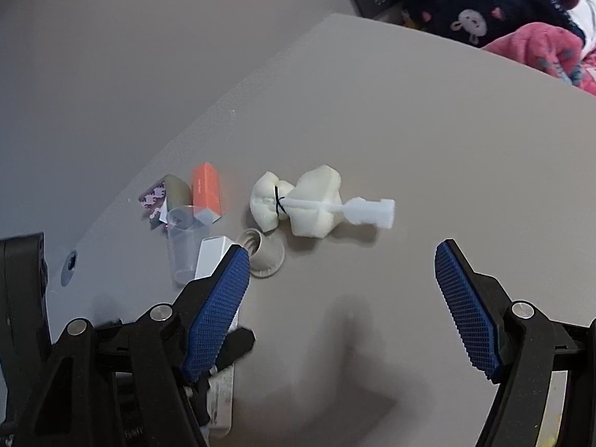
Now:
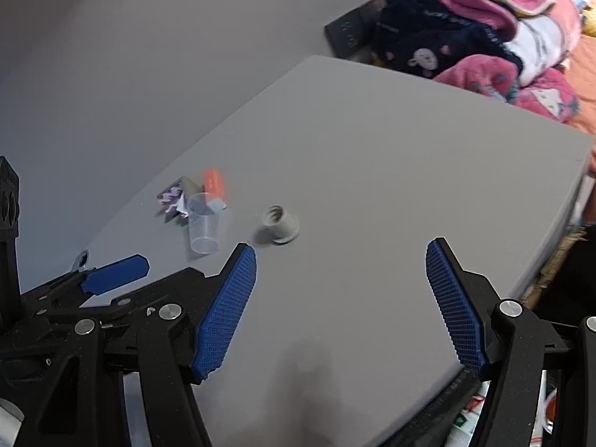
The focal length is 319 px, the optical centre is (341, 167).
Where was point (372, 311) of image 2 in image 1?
[413, 404]
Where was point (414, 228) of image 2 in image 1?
hidden
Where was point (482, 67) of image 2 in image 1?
[547, 39]
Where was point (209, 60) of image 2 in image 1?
[203, 24]
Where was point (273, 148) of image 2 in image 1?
[280, 137]
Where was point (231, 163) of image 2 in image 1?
[228, 155]
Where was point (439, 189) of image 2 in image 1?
[515, 222]
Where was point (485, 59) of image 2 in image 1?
[550, 29]
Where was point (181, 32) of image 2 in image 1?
out of view
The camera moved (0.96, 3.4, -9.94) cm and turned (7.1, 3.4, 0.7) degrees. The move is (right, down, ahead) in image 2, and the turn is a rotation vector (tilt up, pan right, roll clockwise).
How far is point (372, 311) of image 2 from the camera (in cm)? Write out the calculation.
Match in image 1: (413, 404)
Lens distortion: too large to triangulate
Depth by eye ≈ 21.5 cm
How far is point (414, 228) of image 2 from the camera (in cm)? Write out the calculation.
Match in image 1: hidden, so can't triangulate
Depth by eye ≈ 25.3 cm
